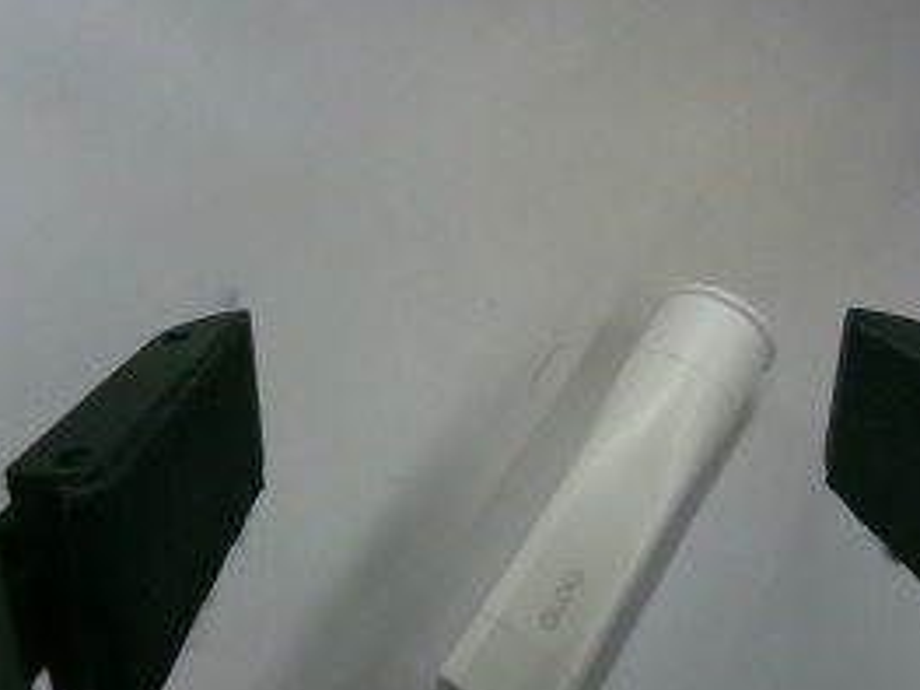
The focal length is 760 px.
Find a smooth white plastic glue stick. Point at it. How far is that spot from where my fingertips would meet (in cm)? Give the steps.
Where the fingertips would meet: pixel (551, 348), depth ≈ 11.4 cm
Smooth white plastic glue stick: pixel (519, 663), depth ≈ 11.8 cm
Ahead = object depth - fingertip depth = 11.8 - 11.4 = 0.4 cm
Right of the fingertips ≈ -0.4 cm
Down from the fingertips ≈ 4.9 cm
Distance = √(ahead² + right² + down²) = √(0.4² + (-0.4)² + 4.9²) = 4.9 cm
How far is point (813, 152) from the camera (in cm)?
21.5
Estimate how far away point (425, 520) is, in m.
0.148
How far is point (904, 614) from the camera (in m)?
0.149
